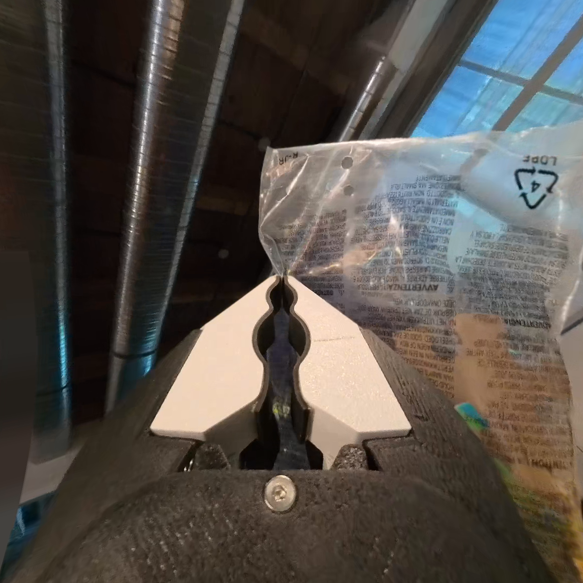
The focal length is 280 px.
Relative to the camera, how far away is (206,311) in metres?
3.85

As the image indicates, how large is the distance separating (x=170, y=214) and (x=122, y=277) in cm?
68.2

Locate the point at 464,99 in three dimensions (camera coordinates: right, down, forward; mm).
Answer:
(1447, -1609, 2436)

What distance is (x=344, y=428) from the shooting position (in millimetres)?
64

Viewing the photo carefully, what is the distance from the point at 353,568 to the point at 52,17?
1.97 metres

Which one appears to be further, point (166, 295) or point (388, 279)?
point (166, 295)

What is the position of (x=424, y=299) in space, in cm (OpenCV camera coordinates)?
(6.1, 0.4, 12.9)

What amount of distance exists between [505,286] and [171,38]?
186.7 centimetres

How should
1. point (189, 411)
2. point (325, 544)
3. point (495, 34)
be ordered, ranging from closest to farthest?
point (325, 544), point (189, 411), point (495, 34)

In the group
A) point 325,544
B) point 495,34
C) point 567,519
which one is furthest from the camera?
point 495,34

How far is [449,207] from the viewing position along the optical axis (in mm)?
129

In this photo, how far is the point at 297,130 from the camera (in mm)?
2779

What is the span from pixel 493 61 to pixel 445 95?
0.35 meters

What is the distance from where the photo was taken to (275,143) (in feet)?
9.04

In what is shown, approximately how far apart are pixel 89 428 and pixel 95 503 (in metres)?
5.14

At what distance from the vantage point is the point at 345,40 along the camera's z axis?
2236 millimetres

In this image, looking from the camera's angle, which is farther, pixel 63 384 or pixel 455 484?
pixel 63 384

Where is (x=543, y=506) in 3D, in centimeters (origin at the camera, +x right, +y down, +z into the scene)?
(8.9, 7.7, 9.8)

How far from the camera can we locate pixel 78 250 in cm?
244.3

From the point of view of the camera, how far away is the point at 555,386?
4.16 inches

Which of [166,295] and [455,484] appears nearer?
[455,484]

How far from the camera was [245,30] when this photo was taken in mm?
1842

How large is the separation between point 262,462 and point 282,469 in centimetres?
1.5
